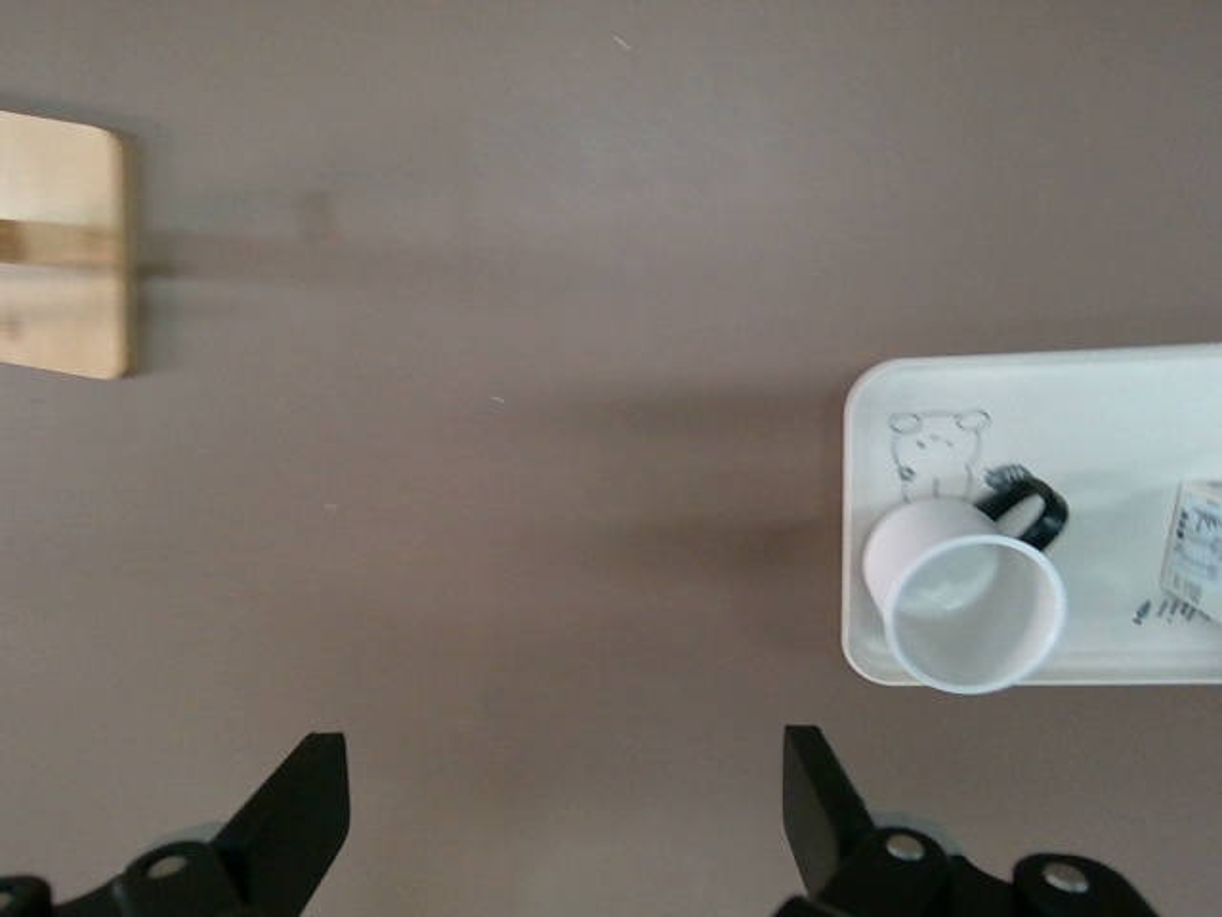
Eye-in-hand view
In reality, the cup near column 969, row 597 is ten centimetres wide.
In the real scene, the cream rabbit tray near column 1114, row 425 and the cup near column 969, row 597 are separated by fourteen centimetres, point to point.
